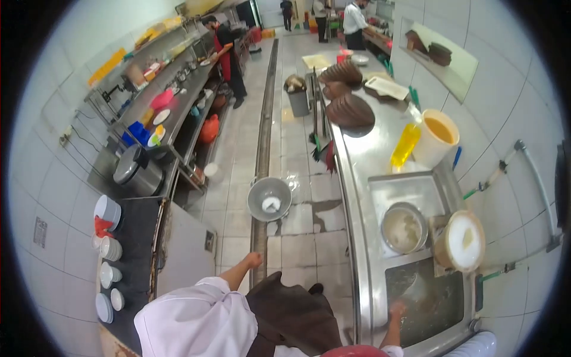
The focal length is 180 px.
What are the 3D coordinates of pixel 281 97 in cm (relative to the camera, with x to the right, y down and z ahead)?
(-14.1, -143.4, 273.2)

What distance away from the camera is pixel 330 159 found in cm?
148.6

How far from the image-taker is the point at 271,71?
337.0 cm

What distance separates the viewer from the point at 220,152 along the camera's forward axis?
2.283 meters

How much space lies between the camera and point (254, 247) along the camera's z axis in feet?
5.394

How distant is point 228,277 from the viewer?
0.502 m

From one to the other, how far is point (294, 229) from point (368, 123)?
1111 millimetres

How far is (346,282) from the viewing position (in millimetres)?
1234

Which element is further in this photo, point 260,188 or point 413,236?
point 260,188

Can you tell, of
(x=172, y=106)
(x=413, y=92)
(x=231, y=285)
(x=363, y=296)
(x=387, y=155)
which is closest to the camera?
(x=231, y=285)

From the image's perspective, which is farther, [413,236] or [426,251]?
[413,236]

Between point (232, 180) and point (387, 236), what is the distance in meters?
1.780

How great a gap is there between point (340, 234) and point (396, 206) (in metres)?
0.829

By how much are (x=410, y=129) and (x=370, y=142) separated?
0.300 m

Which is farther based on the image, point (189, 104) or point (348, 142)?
point (189, 104)

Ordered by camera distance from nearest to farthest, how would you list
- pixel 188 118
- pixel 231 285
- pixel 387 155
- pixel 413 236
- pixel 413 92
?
pixel 231 285, pixel 413 236, pixel 387 155, pixel 413 92, pixel 188 118

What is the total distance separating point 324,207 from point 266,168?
0.812m

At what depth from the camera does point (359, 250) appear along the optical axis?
68.1 centimetres

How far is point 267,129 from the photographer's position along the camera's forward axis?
2.398m

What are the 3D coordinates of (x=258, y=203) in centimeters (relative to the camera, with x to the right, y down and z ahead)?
(-31.0, 17.7, 181.4)

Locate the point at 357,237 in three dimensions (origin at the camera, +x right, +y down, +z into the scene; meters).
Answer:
(0.283, 0.217, 0.709)

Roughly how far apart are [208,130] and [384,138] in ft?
6.717

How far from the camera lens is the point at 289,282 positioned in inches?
54.21
